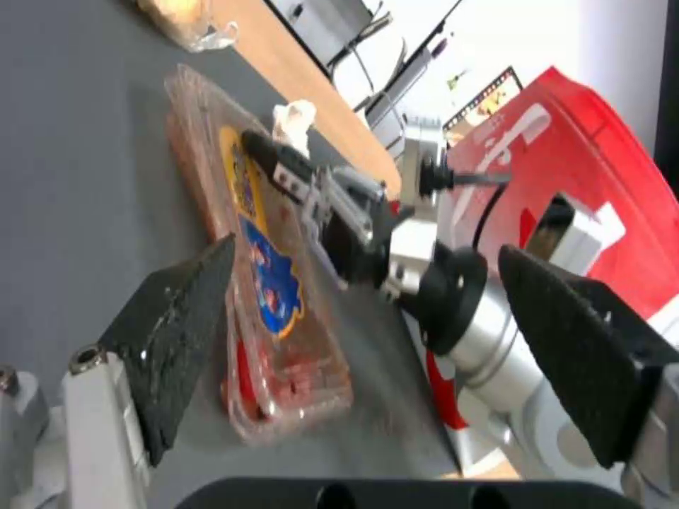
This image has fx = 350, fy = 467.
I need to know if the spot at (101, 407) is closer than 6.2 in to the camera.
Yes.

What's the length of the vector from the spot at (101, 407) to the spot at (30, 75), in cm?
19.8

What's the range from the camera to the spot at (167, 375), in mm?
84

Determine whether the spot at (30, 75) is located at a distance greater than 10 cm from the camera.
Yes.

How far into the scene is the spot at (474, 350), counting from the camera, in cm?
23.5

